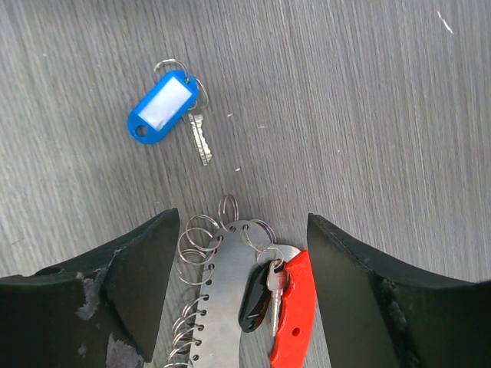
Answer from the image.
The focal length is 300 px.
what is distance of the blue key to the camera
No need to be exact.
170 mm.

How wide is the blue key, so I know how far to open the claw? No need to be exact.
22 mm.

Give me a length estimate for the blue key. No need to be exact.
48 mm.

